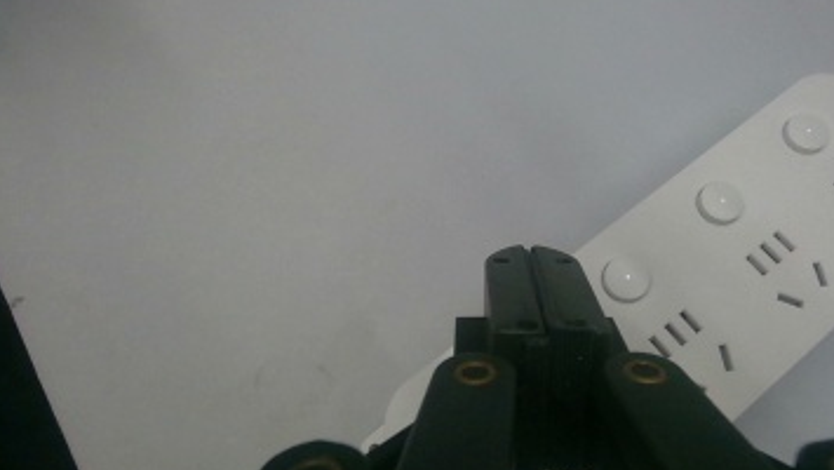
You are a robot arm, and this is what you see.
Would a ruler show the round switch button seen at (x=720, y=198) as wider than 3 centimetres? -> no
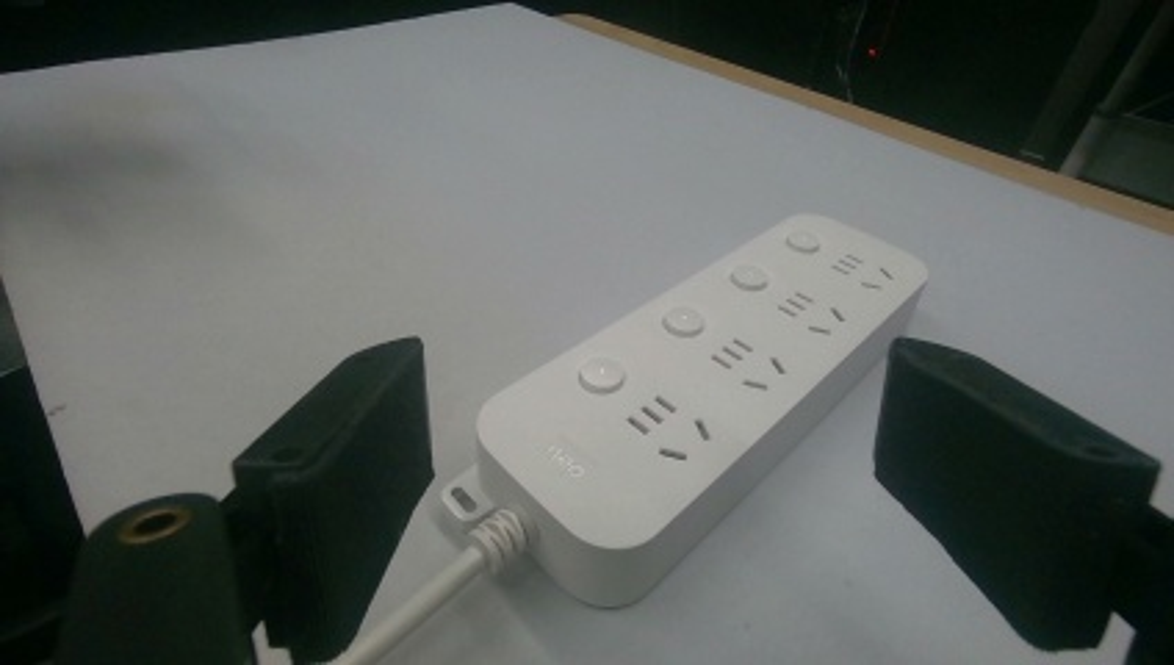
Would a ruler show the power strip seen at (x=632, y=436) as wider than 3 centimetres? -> yes
